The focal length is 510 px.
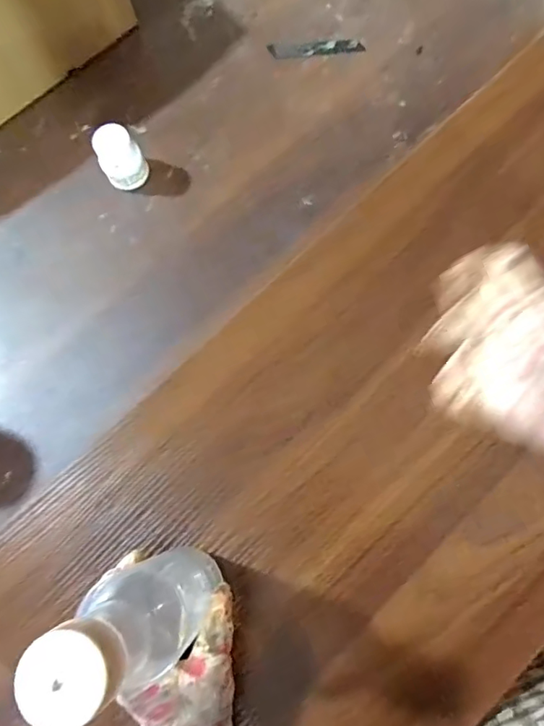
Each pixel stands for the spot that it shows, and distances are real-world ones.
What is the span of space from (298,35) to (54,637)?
1.884ft

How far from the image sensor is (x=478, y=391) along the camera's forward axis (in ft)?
1.360

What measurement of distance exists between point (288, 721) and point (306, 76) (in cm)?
58.4

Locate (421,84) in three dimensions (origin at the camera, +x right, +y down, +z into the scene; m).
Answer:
(0.151, -0.280, 0.522)

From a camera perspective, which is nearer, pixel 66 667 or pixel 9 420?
pixel 66 667

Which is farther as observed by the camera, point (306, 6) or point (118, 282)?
point (306, 6)

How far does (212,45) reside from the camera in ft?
1.803

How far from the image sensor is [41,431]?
18.36 inches

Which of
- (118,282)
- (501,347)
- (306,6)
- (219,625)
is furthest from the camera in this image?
(306,6)

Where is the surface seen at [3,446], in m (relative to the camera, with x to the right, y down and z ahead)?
(-0.238, 0.075, 0.469)

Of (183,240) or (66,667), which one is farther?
(183,240)

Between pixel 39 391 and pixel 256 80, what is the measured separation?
0.374 meters

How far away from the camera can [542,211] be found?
0.466 m

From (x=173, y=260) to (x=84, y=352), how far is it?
0.119m

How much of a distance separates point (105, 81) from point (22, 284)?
0.228m

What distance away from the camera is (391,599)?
0.396m

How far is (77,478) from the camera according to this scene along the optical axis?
43.7cm

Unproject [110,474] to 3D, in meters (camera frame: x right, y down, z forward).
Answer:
(-0.136, 0.095, 0.441)

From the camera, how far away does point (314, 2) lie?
55.4 cm

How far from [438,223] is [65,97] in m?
0.393

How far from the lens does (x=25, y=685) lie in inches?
8.42

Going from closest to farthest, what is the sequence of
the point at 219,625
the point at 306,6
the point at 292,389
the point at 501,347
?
the point at 219,625 < the point at 501,347 < the point at 292,389 < the point at 306,6

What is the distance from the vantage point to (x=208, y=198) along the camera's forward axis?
0.513m
